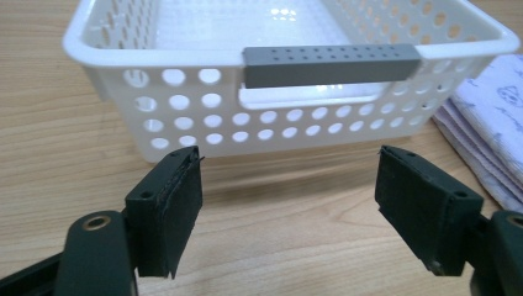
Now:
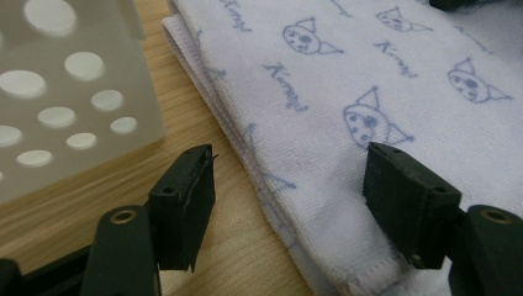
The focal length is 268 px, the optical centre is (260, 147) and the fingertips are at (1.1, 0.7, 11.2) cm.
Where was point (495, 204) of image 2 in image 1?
out of view
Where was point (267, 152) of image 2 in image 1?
[512, 148]
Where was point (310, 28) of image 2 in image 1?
[514, 92]
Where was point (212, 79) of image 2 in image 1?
[461, 107]
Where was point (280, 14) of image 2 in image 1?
[492, 80]
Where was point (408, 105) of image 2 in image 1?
out of view
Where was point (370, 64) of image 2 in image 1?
out of view
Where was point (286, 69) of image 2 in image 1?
[508, 111]
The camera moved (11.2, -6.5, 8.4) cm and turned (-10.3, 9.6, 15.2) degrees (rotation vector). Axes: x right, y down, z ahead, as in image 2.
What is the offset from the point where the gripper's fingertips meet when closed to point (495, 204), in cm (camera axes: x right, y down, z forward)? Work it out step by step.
Match in image 1: out of view, so can't triangulate
Estimated depth ≈ 8.5 cm
Right of the camera = (x − centre x) × depth ÷ focal length = (495 − 260) × 8.5 ÷ 268 = 7.5 cm
Down from the camera = (y − centre y) × depth ÷ focal length = (204 − 147) × 8.5 ÷ 268 = 1.8 cm
From the fingertips = (right, down, depth) − fingertips = (7.5, 1.8, 8.5) − (1.1, 0.7, 11.2) = (6.4, 1.1, -2.7) cm
Between the fingers? no
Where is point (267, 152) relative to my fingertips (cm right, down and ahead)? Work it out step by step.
Match in image 1: (512, 148)
Lens distortion: small
With the camera's turn undone = (512, 148) rotated by (10.3, -9.6, -15.2) degrees = (432, 48)
Shift in x = 432 − 267 = 165 px
Pixels from centre = 432 − 260 = 172 px
Depth = (focal length × move right − pixels from centre × move ahead) ÷ shift = (268 × 11.2 − 172 × 8.4) ÷ 165 = (3001.6 − 1444.8) ÷ 165 = 1556.8 ÷ 165 = 9.4 cm
Right of the camera = (x − centre x) × depth ÷ focal length = (267 − 260) × 9.4 ÷ 268 = 0.2 cm
Down from the camera = (y − centre y) × depth ÷ focal length = (152 − 147) × 9.4 ÷ 268 = 0.2 cm
From the fingertips = (right, down, depth) − fingertips = (0.2, 0.2, 9.4) − (1.1, 0.7, 11.2) = (-0.9, -0.5, -1.8) cm
Between the fingers? maybe
